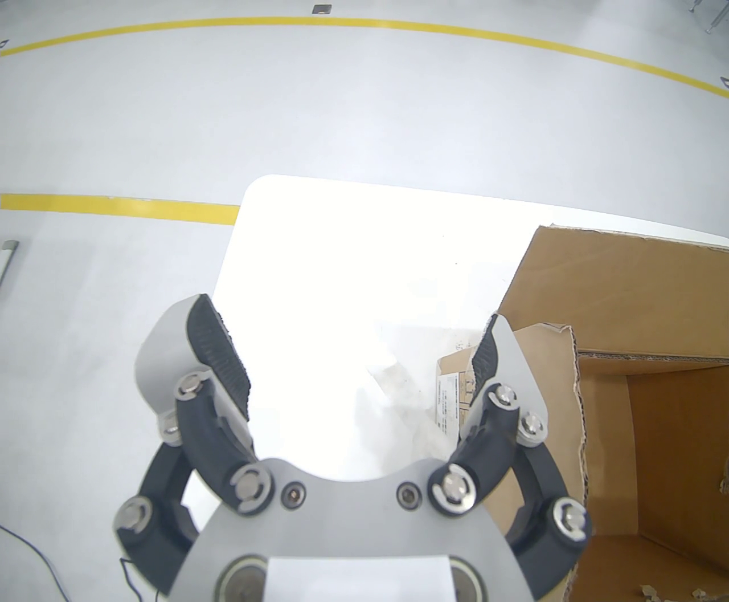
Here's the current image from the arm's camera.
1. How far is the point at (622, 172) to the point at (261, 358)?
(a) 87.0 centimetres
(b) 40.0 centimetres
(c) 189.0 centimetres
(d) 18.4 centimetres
(c) 189.0 centimetres
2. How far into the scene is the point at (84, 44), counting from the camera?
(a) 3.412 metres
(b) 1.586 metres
(b) 1.586 metres
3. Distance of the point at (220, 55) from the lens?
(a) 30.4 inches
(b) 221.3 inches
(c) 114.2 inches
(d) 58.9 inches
(d) 58.9 inches
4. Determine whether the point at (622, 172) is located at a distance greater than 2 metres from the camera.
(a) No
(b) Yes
(a) No
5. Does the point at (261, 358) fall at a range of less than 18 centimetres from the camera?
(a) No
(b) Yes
(a) No
